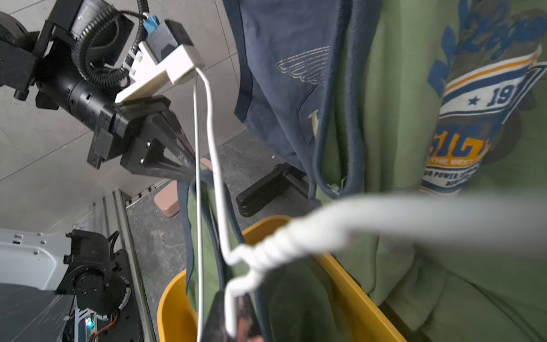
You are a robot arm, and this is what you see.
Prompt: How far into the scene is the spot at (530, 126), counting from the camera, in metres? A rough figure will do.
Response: 0.29 m

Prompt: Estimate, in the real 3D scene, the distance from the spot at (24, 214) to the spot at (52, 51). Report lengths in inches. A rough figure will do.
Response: 22 in

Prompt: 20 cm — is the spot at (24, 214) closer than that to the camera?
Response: Nope

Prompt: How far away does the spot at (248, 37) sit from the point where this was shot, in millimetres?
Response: 236 mm

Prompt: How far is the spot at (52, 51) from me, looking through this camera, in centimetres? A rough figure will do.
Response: 22 cm

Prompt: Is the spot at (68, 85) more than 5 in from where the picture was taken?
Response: Yep

